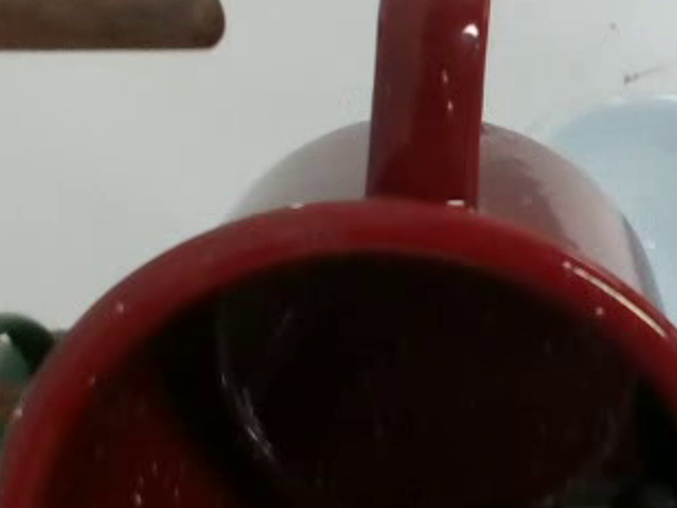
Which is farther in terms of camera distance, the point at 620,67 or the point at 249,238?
the point at 620,67

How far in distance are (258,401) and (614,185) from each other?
306 mm

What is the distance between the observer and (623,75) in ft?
2.019

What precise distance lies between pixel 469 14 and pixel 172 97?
0.398 meters

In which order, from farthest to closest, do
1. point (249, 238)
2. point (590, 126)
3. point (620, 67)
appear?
point (620, 67), point (590, 126), point (249, 238)

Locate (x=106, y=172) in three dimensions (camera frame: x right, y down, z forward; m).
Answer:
(-0.087, -0.031, 0.522)

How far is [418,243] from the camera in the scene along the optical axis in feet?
0.475

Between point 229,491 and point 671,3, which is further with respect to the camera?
point 671,3

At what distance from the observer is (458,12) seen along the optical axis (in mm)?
158

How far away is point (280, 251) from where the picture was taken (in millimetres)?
147

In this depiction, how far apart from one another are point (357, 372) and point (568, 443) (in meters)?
0.038

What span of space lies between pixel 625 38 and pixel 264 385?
446mm

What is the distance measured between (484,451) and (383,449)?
1.7 cm

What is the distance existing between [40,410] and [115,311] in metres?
0.015

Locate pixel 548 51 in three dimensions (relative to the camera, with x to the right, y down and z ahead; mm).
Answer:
(97, -94, 611)

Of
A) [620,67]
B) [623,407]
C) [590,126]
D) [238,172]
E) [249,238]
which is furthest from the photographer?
[620,67]

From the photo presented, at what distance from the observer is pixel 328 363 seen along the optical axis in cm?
22.6

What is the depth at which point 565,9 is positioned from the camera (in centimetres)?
62.7

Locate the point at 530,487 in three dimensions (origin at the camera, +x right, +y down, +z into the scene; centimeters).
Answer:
(3.3, 4.0, 22.6)

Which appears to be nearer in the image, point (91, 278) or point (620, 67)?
point (91, 278)

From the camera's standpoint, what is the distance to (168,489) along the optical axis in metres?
0.202

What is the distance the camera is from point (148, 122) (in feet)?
1.765

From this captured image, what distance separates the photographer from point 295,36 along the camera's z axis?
1.897ft
